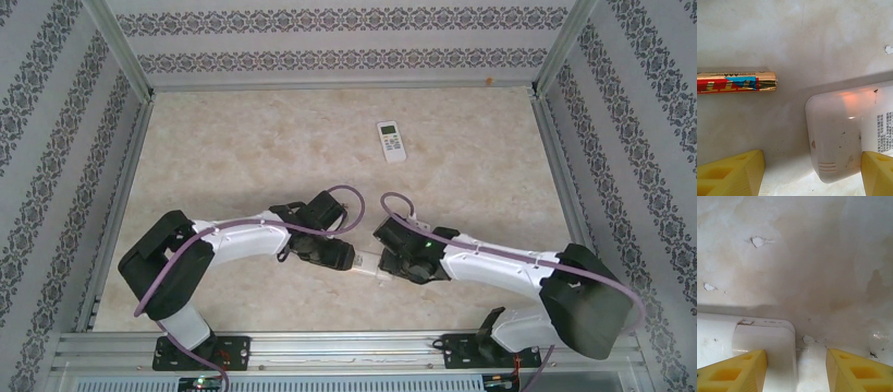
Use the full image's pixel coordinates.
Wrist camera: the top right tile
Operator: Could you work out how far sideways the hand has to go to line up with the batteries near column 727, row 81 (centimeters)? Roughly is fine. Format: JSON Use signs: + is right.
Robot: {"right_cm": -4}
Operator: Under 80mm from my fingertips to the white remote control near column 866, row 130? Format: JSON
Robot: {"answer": true}
